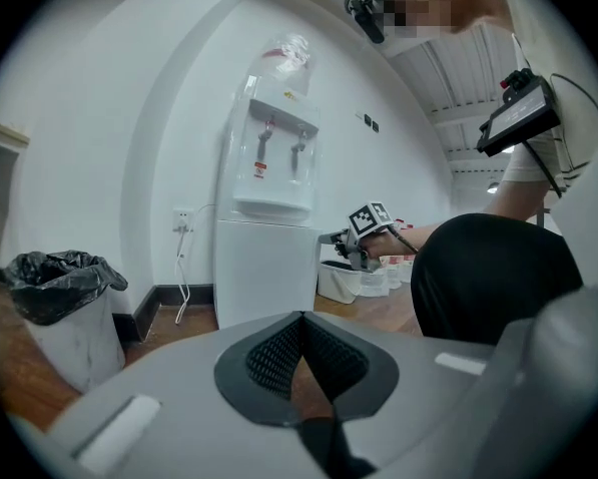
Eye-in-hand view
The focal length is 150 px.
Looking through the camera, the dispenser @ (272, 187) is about 422 mm away.
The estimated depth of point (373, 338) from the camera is 67 mm.
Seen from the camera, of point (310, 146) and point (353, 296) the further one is point (353, 296).
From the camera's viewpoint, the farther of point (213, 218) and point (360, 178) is point (360, 178).
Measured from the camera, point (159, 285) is 491 mm away.
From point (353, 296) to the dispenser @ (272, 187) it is 659 mm.
